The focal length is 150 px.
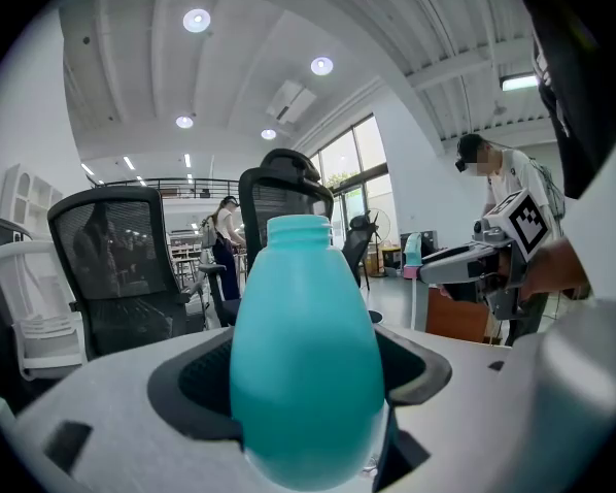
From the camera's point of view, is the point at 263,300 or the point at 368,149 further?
the point at 368,149

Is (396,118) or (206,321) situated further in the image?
(396,118)

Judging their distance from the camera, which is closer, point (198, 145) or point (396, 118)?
point (396, 118)

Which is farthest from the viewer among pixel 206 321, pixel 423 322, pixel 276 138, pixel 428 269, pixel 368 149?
pixel 276 138

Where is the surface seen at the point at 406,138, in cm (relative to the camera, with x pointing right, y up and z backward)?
(220.3, 242.9, -276.3)

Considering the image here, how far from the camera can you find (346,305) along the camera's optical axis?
75 mm

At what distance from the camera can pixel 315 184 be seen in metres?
0.616

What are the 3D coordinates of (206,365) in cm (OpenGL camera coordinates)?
(-5.1, -6.0, -5.8)

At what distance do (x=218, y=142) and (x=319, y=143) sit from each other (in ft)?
11.690

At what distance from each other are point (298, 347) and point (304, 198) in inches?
25.30

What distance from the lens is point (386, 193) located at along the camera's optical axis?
376.1cm

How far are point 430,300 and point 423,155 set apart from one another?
3.282 m

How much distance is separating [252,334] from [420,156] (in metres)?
4.015

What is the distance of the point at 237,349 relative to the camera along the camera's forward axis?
0.227 feet

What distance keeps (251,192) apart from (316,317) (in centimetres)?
47.8

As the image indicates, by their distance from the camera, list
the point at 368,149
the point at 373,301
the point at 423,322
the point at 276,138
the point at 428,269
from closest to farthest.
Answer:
the point at 428,269, the point at 423,322, the point at 373,301, the point at 368,149, the point at 276,138

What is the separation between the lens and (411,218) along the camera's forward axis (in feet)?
9.974

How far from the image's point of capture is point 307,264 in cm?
8.1

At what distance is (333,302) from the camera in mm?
73

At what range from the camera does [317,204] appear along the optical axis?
2.391 feet

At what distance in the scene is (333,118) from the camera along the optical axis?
399.0cm

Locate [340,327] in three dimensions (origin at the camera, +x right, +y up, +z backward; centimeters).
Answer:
(1.6, -3.8, -6.8)

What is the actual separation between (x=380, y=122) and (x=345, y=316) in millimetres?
4809
